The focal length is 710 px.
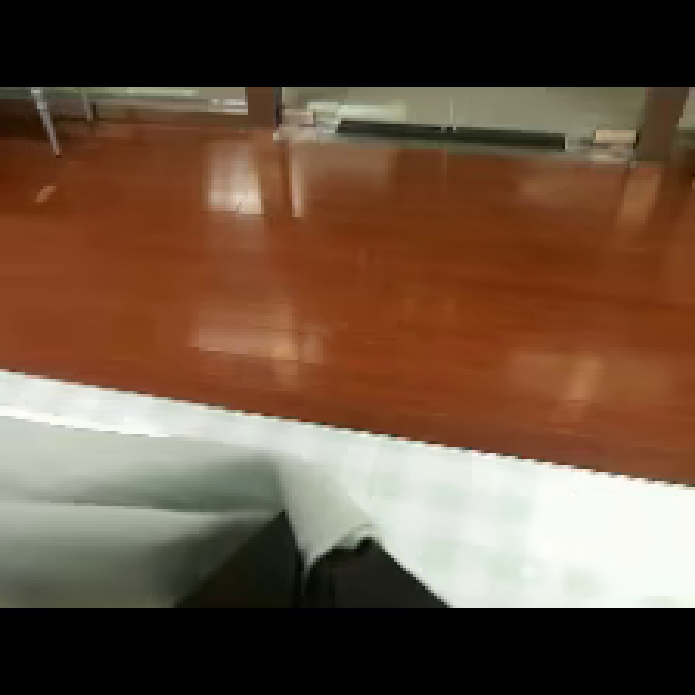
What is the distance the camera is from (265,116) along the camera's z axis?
3.939 feet

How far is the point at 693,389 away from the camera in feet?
2.385

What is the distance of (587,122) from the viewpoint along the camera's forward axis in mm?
1077

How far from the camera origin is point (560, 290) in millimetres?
852

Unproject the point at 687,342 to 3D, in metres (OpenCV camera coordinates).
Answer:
(0.419, -0.047, 0.776)

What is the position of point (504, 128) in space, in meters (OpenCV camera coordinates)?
(0.318, -0.405, 1.120)

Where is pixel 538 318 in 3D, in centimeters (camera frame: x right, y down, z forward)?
(27.3, -7.9, 82.0)

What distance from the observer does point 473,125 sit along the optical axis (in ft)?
3.713

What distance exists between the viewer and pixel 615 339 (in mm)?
787

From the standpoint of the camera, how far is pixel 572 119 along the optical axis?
1.082 metres

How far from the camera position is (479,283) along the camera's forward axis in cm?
87.0

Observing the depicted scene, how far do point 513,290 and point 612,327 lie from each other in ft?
0.397

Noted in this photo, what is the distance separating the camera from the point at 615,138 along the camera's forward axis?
3.538ft
